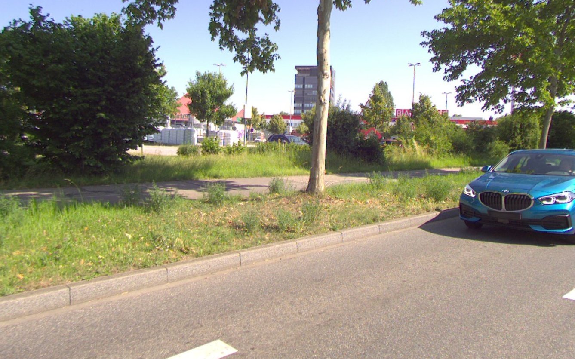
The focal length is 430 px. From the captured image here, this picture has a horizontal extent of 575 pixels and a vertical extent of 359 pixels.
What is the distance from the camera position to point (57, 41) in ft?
39.3

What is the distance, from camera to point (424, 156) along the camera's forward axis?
84.5 ft

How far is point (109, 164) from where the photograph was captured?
1379 cm

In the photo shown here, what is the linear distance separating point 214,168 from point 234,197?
654 centimetres

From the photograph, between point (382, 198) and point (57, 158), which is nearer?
point (382, 198)

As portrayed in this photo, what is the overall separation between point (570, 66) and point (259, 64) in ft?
49.5

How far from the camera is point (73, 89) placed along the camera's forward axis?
36.5ft

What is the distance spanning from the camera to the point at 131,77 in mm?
12361

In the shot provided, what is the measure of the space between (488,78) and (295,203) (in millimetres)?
15377

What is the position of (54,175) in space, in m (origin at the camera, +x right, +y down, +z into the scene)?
(-6.60, -0.10, 11.78)

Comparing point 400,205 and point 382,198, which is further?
point 382,198

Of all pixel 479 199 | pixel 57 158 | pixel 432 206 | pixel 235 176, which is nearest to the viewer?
pixel 479 199

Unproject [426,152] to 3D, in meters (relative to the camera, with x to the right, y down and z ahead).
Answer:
(8.83, -1.68, 27.73)

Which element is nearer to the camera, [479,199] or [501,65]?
[479,199]

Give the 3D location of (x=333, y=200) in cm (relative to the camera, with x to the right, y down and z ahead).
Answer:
(91, 40, 867)

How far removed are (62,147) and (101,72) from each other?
2.48 metres

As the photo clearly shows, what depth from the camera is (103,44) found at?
41.8 feet

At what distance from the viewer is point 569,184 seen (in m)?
6.91

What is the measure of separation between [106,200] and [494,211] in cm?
702

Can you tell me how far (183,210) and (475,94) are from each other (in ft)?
55.8

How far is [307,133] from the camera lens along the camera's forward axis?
888 inches

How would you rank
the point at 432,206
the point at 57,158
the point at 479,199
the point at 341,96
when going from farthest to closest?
the point at 341,96
the point at 57,158
the point at 432,206
the point at 479,199

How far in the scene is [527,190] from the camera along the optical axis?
7.03m
